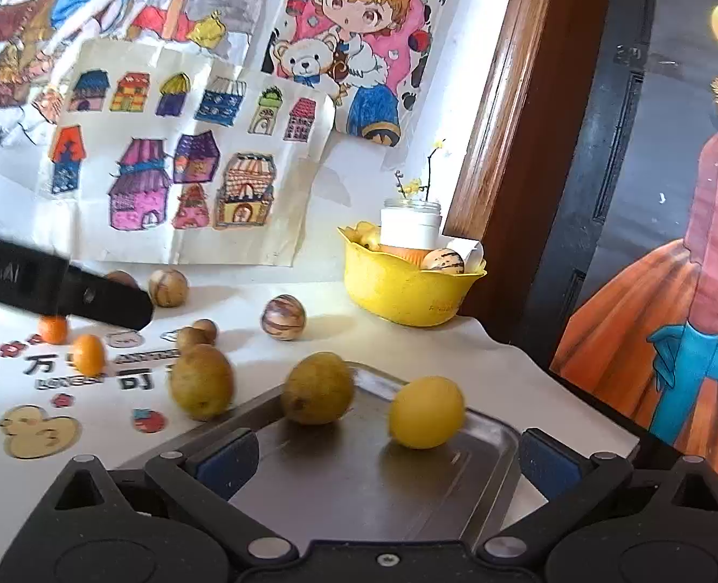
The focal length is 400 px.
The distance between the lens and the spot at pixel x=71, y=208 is 15 inches.
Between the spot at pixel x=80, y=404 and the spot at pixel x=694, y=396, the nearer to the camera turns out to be the spot at pixel x=80, y=404.
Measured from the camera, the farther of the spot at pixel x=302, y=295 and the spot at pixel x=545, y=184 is the spot at pixel x=545, y=184.
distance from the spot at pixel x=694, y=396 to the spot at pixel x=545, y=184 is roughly 19 inches
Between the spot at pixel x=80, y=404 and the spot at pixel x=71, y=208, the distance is 10 inches.
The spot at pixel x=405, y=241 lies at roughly 20 inches from the camera.
